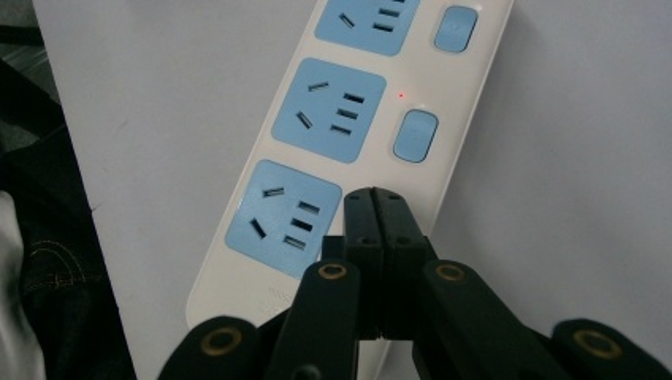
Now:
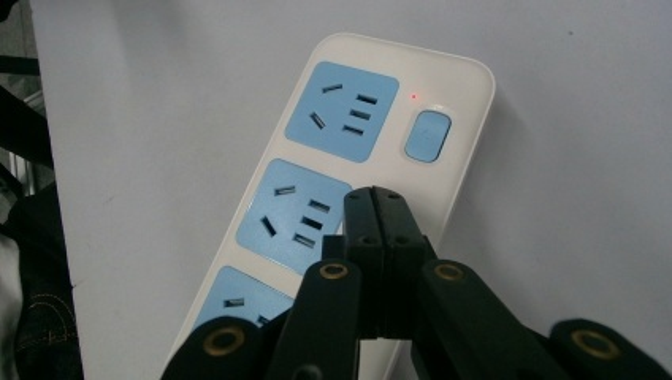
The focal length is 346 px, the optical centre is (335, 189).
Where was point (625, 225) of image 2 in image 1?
[630, 117]
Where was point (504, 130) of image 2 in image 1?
[519, 39]
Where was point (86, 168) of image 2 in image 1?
[95, 96]
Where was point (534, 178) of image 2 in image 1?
[548, 80]
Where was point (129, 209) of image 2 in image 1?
[145, 132]
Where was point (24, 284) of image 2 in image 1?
[23, 232]
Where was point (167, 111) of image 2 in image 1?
[178, 36]
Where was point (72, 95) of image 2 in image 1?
[71, 24]
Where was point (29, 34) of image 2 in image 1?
out of view
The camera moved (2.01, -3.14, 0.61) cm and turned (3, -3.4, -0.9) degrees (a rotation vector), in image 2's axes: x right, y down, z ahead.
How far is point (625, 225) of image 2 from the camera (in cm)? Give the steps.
Match in image 1: (630, 117)
Lens distortion: small
Corrected for the turn = (630, 117) rotated by (-3, 3.4, 0.9) degrees = (665, 137)
Disparity in y = 137 - 225 = -88 px
Pixels from centre = 137 - 189 = -52 px
Depth = (focal length * move down - pixels from centre * move ahead) / disparity = (346 * (-3.14) - (-52) * 0.61) / (-88) = (-1086.44 - (-31.72)) / (-88) = -1054.72 / (-88) = 12.0 cm
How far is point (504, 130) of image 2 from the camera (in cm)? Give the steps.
Match in image 1: (519, 39)
Lens distortion: small
Corrected for the turn = (519, 39) rotated by (-3, 3.4, 0.9) degrees = (544, 58)
Disparity in y = 58 - 130 = -72 px
Pixels from centre = 58 - 189 = -131 px
Depth = (focal length * move down - pixels from centre * move ahead) / disparity = (346 * (-3.14) - (-131) * 0.61) / (-72) = (-1086.44 - (-79.91)) / (-72) = -1006.53 / (-72) = 14.0 cm
